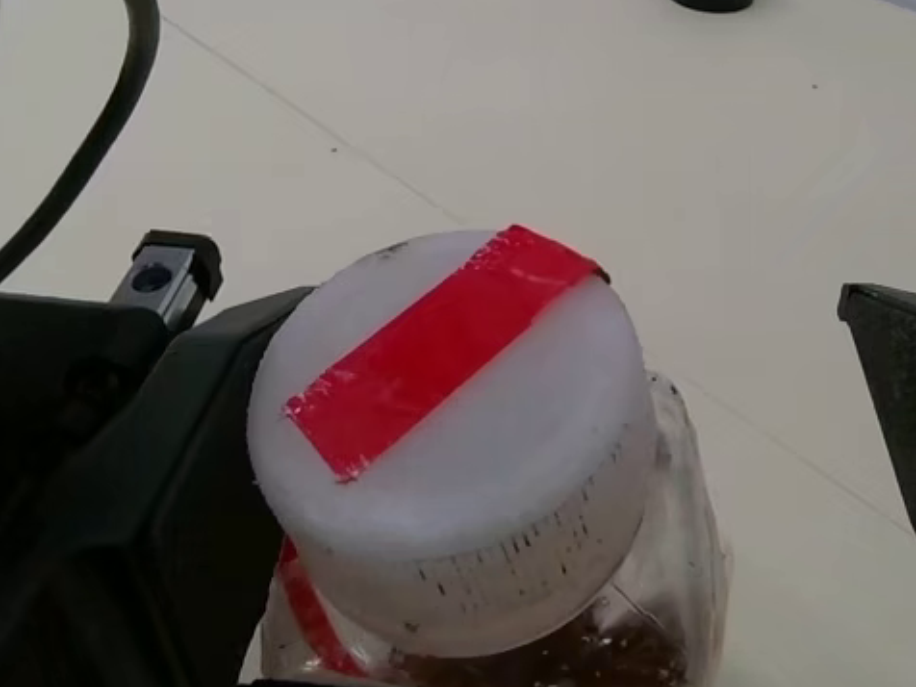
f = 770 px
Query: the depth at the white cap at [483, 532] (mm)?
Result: Depth: 64 millimeters.
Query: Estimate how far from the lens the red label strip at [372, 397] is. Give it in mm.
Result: Its depth is about 71 millimeters.
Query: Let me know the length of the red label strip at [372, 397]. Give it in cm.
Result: It comes to about 3.3 centimeters.
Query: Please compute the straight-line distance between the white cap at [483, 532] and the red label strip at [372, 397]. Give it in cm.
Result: Just about 1.6 centimeters.
